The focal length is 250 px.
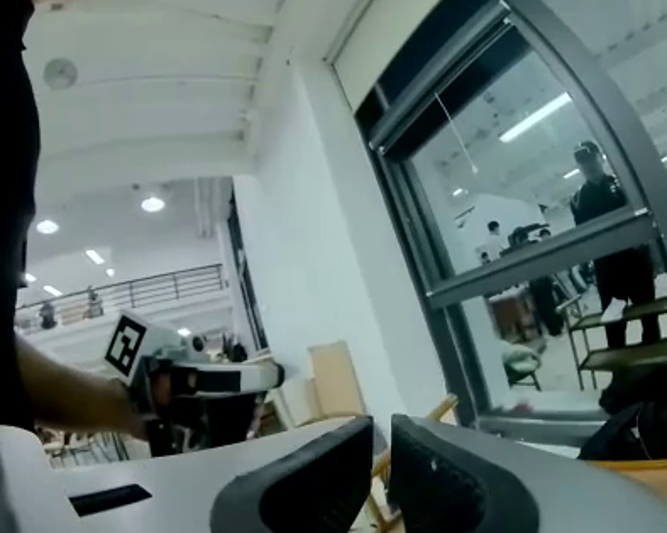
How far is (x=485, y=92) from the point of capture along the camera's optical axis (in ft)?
2.557

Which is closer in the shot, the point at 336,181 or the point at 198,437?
the point at 198,437

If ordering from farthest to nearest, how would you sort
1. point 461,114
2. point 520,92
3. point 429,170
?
point 429,170 > point 461,114 > point 520,92

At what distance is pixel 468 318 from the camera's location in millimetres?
1111

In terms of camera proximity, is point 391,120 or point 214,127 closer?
point 391,120

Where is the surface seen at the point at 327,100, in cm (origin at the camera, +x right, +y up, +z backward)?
(-5.5, 88.4, -126.7)

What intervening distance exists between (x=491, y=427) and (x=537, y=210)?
0.916 meters

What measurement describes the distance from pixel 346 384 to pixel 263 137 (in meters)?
1.909

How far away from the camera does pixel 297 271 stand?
1.659m

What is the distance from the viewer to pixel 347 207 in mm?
1077

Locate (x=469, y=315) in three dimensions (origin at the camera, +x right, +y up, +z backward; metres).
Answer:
(0.667, -0.237, -1.125)

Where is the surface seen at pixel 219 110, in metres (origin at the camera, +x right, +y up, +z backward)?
(-0.969, 1.283, -1.939)

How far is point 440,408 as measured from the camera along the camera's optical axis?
516mm

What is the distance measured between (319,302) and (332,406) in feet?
2.352

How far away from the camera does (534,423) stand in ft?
2.203

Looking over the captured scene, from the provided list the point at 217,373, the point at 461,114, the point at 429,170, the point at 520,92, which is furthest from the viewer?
the point at 429,170

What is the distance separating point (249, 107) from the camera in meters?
1.958

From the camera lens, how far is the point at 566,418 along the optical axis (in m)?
0.600

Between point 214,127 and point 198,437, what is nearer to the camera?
point 198,437

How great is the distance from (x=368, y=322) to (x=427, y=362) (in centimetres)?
31.0

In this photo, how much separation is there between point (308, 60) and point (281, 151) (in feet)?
1.920

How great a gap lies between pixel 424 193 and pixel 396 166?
0.621ft

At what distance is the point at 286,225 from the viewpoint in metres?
1.698
